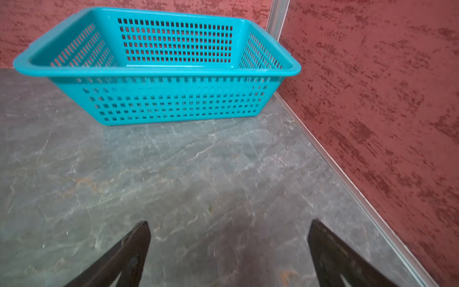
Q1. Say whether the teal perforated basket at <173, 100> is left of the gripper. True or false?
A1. true

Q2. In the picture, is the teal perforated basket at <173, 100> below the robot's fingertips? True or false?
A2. false

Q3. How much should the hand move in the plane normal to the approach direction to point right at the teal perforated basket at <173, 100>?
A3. left 0.081 m, then up 0.032 m

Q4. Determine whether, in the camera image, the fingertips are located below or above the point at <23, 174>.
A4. below

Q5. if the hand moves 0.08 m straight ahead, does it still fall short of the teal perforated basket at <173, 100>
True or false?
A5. true

